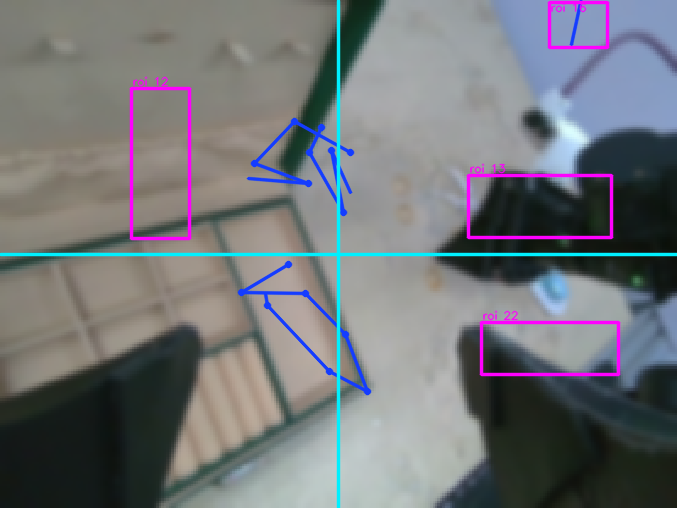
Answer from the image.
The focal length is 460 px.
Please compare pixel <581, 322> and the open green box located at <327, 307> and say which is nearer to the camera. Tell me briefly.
The open green box located at <327, 307> is closer.
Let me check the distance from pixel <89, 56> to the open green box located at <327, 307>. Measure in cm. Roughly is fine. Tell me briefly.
They're about 22cm apart.
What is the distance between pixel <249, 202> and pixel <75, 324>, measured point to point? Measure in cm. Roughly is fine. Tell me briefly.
Around 14cm.
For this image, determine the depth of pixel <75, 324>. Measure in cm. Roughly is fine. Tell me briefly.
Maybe 27cm.
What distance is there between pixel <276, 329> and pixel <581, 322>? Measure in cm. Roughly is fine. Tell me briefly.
Estimated: 49cm.
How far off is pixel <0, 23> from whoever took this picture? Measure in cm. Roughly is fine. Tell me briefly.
Somewhere near 17cm.
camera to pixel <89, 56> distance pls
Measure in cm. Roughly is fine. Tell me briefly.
I'd estimate 20cm.
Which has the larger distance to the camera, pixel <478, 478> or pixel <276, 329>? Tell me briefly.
The farther one is pixel <478, 478>.
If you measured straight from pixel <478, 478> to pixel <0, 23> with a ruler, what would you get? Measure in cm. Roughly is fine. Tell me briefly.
My estimate is 50cm.
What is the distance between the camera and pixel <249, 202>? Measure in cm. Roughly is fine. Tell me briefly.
34cm or so.
